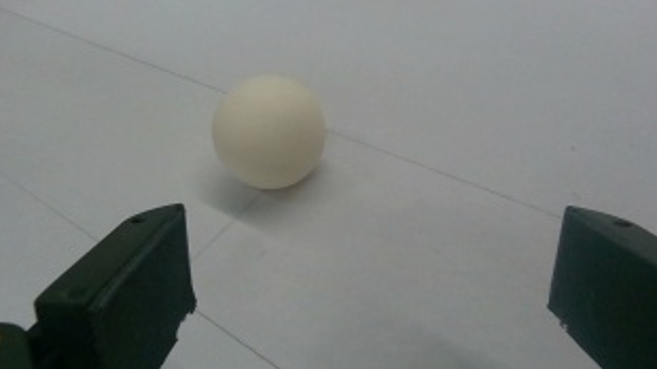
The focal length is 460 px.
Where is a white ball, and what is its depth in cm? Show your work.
Pixel: (268, 119)
Edges: (212, 131), (325, 131)
Size in pixels = 325 - 212 = 113 px
Physical size ≈ 3.8 cm
Distance = focal length * physical size / size in pixels = 460 * 3.8 / 113 = 15.5 cm
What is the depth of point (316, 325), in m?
0.14
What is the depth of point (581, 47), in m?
0.22
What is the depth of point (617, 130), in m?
0.18
